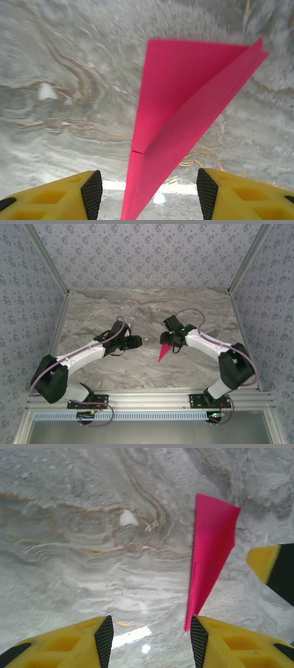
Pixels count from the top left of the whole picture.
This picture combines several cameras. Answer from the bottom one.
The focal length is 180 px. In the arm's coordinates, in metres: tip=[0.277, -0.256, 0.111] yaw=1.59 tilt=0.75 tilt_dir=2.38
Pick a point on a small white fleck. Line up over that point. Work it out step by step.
Small white fleck: pixel (128, 518)
Going straight down, the gripper lands at: (96, 599)
Error right in the image ≈ 0.033 m
Error up in the image ≈ 0.084 m
Image right, in the arm's axes = (cos(yaw), sin(yaw)) = (cos(1.59), sin(1.59)) = (-0.019, 1.000)
Image up, in the arm's axes = (-sin(yaw), cos(yaw)) = (-1.000, -0.019)
Move = error right × image right + error up × image up = 0.033 × (-0.019, 1.000) + 0.084 × (-1.000, -0.019) = (-0.085, 0.031) m
Goal = tip + move = (0.277, -0.256) + (-0.085, 0.031) = (0.192, -0.225) m
Length of the move = √((-0.085)² + 0.031²) = 0.090 m
Already lined up (within 0.02 m)? 0.090 ≥ 0.02, so no
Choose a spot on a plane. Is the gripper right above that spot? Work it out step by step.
Plane: pixel (211, 551)
Going straight down, the gripper lands at: (96, 599)
Error right in the image ≈ 0.169 m
Error up in the image ≈ 0.056 m
Image right, in the arm's axes = (cos(yaw), sin(yaw)) = (cos(1.59), sin(1.59)) = (-0.019, 1.000)
Image up, in the arm's axes = (-sin(yaw), cos(yaw)) = (-1.000, -0.019)
Move = error right × image right + error up × image up = 0.169 × (-0.019, 1.000) + 0.056 × (-1.000, -0.019) = (-0.059, 0.168) m
Goal = tip + move = (0.277, -0.256) + (-0.059, 0.168) = (0.218, -0.088) m
Length of the move = √((-0.059)² + 0.168²) = 0.178 m
Lined up (within 0.02 m)? 0.178 ≥ 0.02, so no
